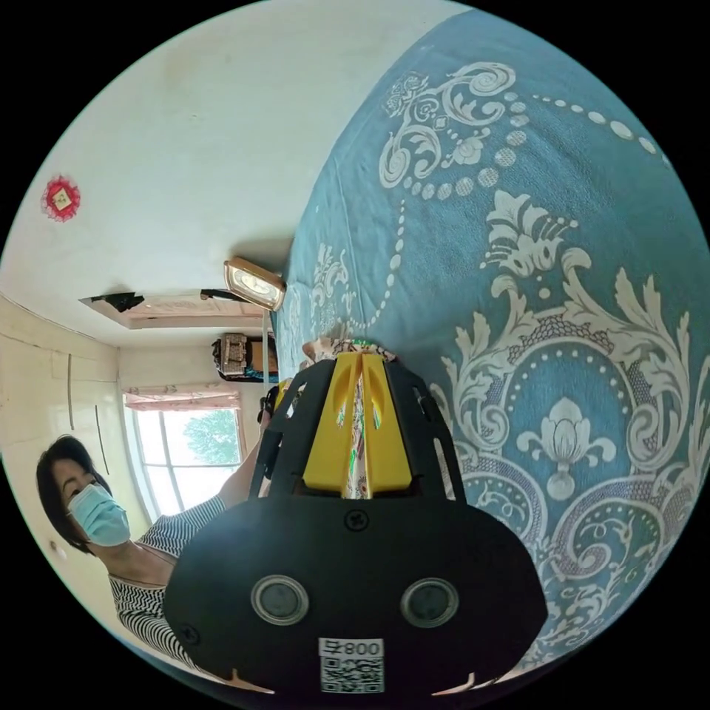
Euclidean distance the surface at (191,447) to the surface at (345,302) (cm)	479.6
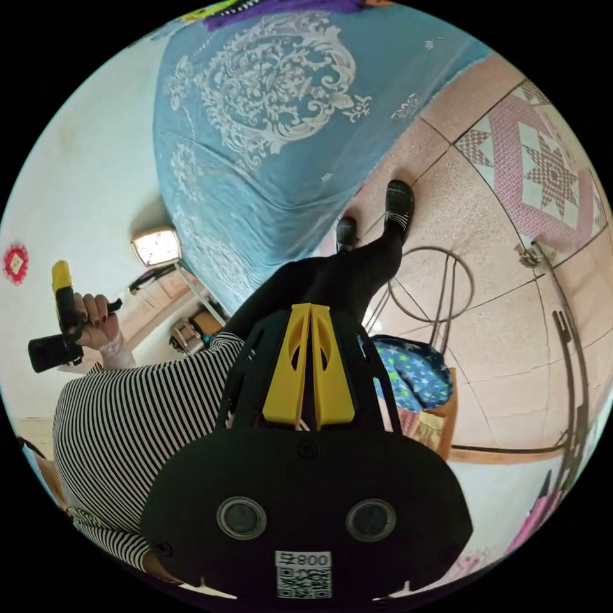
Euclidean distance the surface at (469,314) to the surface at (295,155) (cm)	119.4
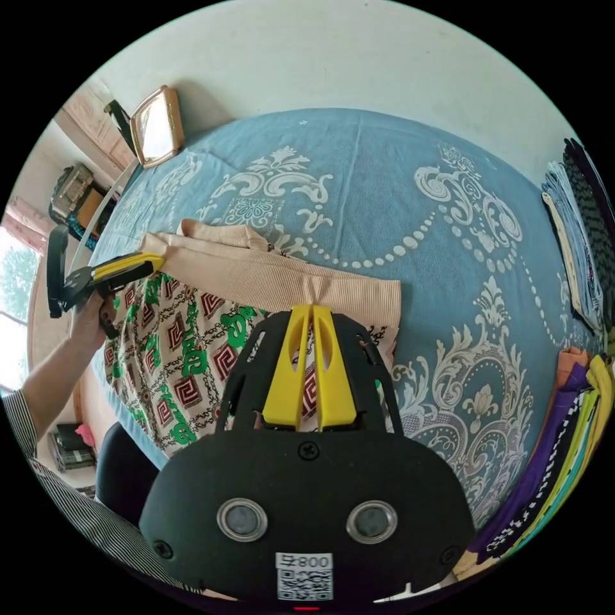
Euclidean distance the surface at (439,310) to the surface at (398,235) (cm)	12.8
